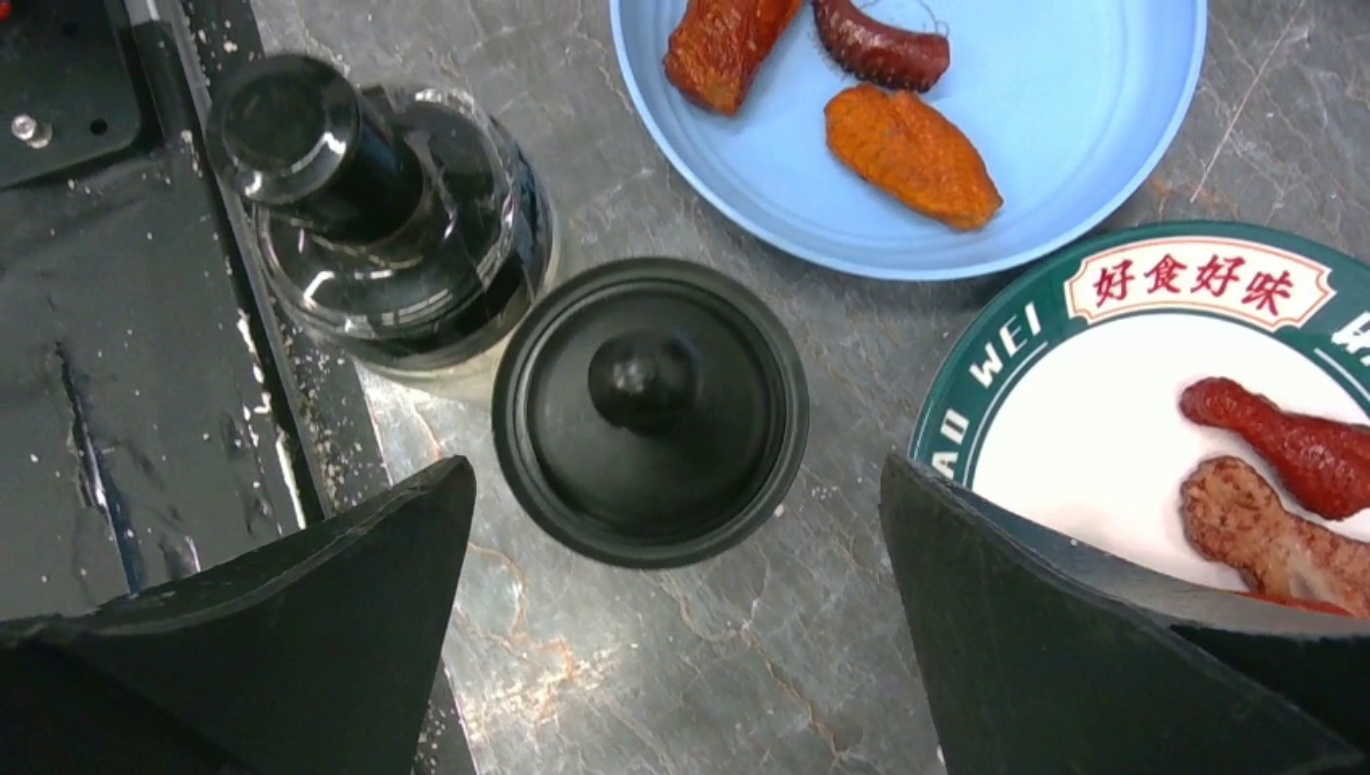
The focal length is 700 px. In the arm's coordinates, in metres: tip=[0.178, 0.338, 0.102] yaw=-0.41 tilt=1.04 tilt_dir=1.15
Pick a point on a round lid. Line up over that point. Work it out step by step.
Round lid: pixel (648, 380)
Where the gripper would land: (676, 470)
Gap right in the picture ≈ -0.003 m
Gap up in the picture ≈ 0.010 m
Picture right, in the arm's axes = (cos(yaw), sin(yaw)) = (cos(-0.41), sin(-0.41)) = (0.917, -0.399)
Picture up, in the arm's axes = (-sin(yaw), cos(yaw)) = (0.399, 0.917)
Move = gap right · picture right + gap up · picture up = -0.003 · (0.917, -0.399) + 0.010 · (0.399, 0.917) = (0.001, 0.010) m
New position = tip + move = (0.178, 0.338) + (0.001, 0.010) = (0.179, 0.348) m
Distance to move = √(0.001² + 0.010²) = 0.010 m
Lined up to begin with (within 0.02 m)? 0.010 < 0.02, so yes
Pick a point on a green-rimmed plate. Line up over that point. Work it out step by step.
Green-rimmed plate: pixel (1167, 305)
Where the gripper would land: (676, 470)
Gap right in the picture ≈ 0.168 m
Gap up in the picture ≈ 0.058 m
Picture right, in the arm's axes = (cos(yaw), sin(yaw)) = (cos(-0.41), sin(-0.41)) = (0.917, -0.399)
Picture up, in the arm's axes = (-sin(yaw), cos(yaw)) = (0.399, 0.917)
Move = gap right · picture right + gap up · picture up = 0.168 · (0.917, -0.399) + 0.058 · (0.399, 0.917) = (0.177, -0.014) m
New position = tip + move = (0.178, 0.338) + (0.177, -0.014) = (0.355, 0.324) m
Distance to move = √(0.177² + (-0.014)²) = 0.178 m
Lined up to begin with (within 0.02 m)? 0.178 ≥ 0.02, so no
